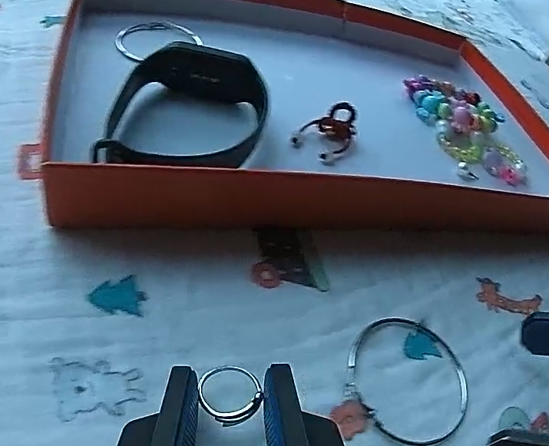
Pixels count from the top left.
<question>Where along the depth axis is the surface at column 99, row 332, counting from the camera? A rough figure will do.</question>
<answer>About 13 centimeters.</answer>
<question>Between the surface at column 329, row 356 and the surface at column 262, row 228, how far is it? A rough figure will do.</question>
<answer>About 6 centimeters.</answer>
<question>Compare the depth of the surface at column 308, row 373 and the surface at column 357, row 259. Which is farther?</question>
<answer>The surface at column 357, row 259.</answer>
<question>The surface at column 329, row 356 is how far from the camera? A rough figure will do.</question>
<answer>About 15 centimeters.</answer>
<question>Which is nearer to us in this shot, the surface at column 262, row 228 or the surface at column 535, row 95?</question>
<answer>The surface at column 262, row 228.</answer>
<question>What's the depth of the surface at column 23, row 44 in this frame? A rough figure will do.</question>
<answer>About 22 centimeters.</answer>
